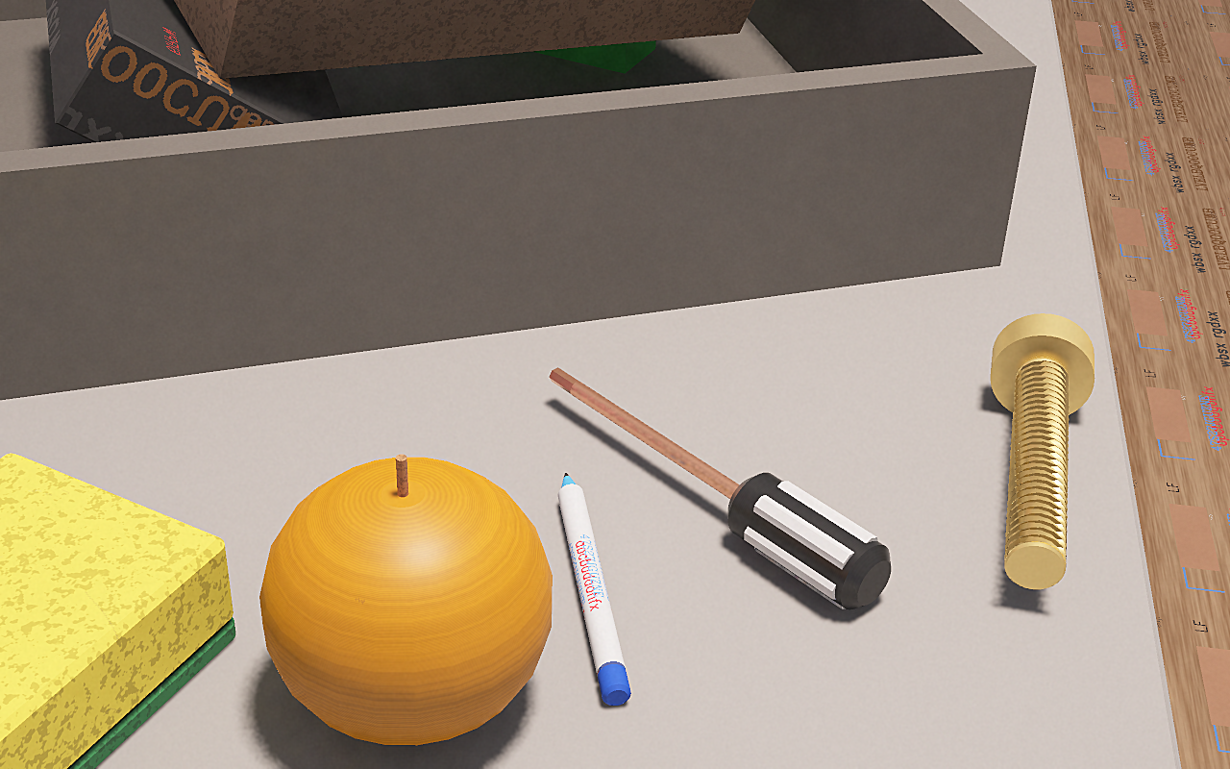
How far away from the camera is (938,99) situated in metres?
0.556

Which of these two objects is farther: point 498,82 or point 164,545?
point 498,82

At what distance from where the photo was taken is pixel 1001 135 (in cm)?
57.1

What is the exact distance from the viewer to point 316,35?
565mm

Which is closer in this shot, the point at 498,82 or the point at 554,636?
the point at 554,636

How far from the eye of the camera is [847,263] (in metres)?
0.582

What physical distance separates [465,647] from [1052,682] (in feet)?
0.505

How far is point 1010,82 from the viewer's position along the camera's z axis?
0.560 m

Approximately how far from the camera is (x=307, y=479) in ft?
1.610

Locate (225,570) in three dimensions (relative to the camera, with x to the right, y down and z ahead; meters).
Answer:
(-0.095, 0.045, 0.422)

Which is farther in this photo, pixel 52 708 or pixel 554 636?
pixel 554 636

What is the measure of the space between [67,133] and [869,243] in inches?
12.10

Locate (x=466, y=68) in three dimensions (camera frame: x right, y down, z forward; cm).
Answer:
(-6.2, -13.1, 71.7)

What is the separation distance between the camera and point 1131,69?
2746 mm

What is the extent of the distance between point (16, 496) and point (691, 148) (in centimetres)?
22.8

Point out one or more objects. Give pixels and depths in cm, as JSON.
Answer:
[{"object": "screwdriver", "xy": [773, 516], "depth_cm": 45.4}, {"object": "pen", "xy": [593, 595], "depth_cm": 44.3}]

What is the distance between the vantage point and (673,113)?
1.739 feet

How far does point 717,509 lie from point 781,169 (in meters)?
0.127
